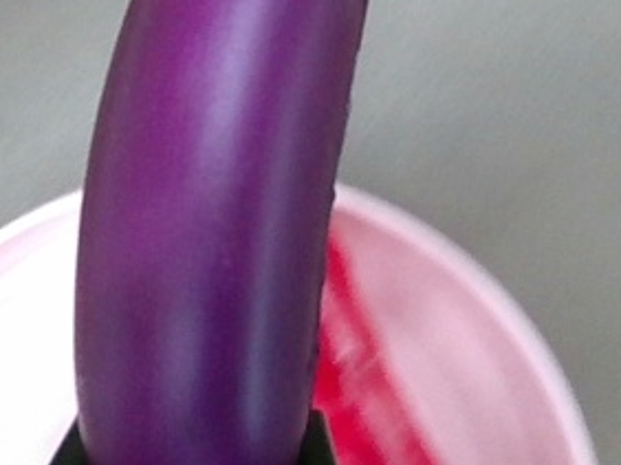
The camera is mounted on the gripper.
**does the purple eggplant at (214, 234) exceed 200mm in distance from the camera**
Nope.

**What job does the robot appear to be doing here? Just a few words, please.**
Handling an item over a bowl

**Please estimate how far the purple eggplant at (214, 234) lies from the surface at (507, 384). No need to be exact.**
About 151mm.

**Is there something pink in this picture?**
Yes, there is a pink, rounded dish-like object.

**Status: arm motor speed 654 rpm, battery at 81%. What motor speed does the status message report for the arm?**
The arm motor speed is reported as 654 rpm.

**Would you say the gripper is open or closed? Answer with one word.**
Open

